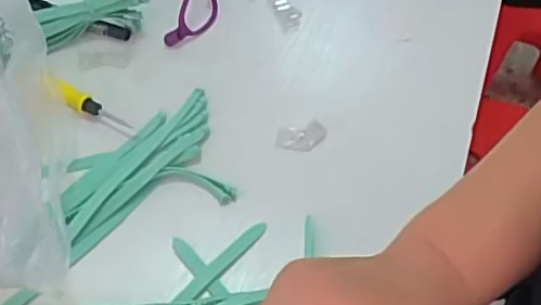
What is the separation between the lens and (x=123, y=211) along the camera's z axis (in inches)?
21.88

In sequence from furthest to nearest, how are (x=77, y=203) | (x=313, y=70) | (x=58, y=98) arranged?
(x=313, y=70), (x=58, y=98), (x=77, y=203)

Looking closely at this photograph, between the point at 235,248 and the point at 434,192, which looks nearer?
the point at 235,248

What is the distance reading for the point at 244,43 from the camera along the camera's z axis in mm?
699

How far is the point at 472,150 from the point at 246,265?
0.268 metres

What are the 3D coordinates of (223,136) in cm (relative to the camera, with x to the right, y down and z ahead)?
(-4.5, -1.6, 62.6)

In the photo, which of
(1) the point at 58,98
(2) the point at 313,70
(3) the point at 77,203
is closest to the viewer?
(3) the point at 77,203

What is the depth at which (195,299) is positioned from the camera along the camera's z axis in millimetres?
514

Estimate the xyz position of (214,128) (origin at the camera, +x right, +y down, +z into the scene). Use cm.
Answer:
(-5.5, -2.3, 62.4)

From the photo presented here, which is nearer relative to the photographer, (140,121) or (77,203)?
(77,203)

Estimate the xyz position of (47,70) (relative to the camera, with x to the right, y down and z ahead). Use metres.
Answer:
(-0.217, -0.080, 0.619)

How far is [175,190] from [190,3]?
0.247 m

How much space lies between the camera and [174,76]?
0.660 meters

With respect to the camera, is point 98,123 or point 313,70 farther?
point 313,70

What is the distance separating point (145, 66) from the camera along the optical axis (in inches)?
26.24

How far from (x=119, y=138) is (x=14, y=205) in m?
0.202

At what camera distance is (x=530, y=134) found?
0.385 m

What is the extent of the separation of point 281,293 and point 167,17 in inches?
17.32

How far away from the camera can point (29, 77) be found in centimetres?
59.1

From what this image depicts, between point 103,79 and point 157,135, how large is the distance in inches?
3.62

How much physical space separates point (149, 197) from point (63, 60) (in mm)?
197

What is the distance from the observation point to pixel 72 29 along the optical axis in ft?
2.201

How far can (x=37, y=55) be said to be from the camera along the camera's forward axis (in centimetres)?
61.4
